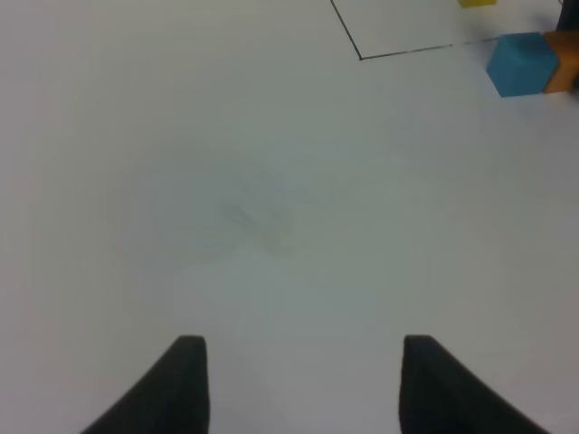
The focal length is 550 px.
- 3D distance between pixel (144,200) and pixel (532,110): 14 inches
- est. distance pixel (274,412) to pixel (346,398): 2 inches
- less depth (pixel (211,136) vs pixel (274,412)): pixel (274,412)
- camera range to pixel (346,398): 14 inches
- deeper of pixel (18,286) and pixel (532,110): pixel (532,110)
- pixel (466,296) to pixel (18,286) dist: 12 inches
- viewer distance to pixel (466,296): 15 inches
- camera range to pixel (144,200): 17 inches
